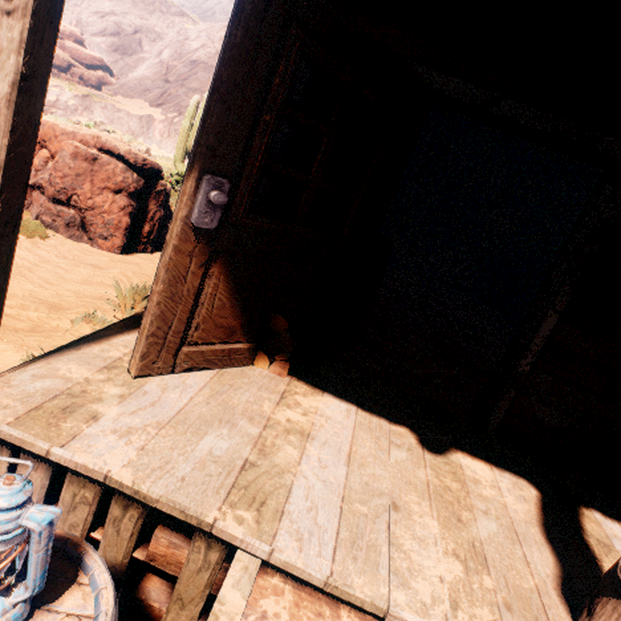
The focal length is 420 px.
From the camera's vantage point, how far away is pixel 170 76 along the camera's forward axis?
39.0 meters

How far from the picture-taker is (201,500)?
1815mm

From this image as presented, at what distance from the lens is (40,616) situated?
4.20ft

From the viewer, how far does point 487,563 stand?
2.09 meters

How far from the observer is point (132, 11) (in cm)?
5238

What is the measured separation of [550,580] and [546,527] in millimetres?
448

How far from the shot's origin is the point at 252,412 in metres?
2.52

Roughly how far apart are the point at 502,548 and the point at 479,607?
473mm

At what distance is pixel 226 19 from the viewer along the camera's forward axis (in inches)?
2531

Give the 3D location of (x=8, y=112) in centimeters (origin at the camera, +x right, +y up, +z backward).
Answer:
(-113, 75, -159)

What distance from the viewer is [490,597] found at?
1900 millimetres

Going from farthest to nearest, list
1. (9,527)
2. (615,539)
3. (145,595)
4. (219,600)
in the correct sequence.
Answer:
(615,539), (145,595), (219,600), (9,527)

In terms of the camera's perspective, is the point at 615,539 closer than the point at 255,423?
No

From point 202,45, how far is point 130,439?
4688cm

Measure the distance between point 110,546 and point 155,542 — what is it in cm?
20

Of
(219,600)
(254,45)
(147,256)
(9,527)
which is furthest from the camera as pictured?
(147,256)

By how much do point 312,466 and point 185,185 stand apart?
1.59 m

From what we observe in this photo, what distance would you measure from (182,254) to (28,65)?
98 centimetres

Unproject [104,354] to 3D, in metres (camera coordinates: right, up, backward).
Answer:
(-1.20, -0.25, -2.54)

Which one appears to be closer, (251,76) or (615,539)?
(251,76)

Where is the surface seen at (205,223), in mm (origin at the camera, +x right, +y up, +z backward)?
(-542, 454, -2193)

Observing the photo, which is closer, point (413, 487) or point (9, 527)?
point (9, 527)

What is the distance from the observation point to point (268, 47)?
6.51ft
